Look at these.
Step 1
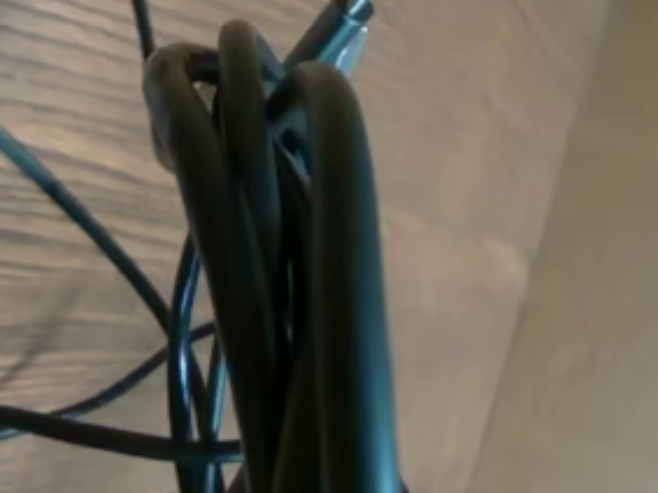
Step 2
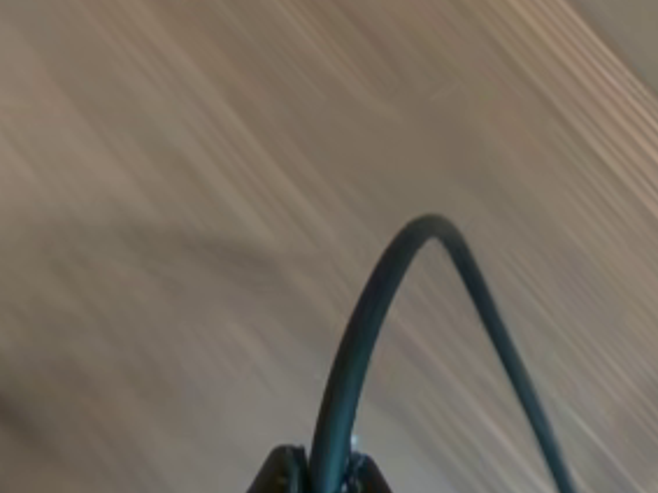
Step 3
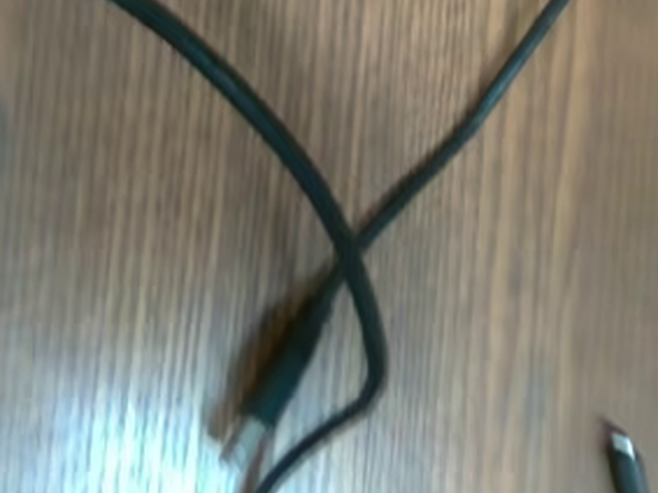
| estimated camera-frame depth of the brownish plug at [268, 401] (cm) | 20.3 |
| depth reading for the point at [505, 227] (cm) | 22.6 |
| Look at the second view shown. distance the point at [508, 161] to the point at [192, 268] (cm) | 12.2 |
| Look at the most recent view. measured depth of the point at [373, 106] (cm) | 21.1 |
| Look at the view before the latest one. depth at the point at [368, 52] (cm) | 26.9 |
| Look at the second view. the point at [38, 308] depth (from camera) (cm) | 19.9 |
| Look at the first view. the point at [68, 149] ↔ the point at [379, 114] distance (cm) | 24.3 |
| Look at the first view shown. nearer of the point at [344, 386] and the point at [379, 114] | point at [344, 386] |
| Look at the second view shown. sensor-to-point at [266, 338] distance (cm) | 21.5 |
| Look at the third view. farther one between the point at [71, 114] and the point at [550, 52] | point at [550, 52] |
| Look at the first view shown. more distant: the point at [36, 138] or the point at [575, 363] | point at [575, 363] |
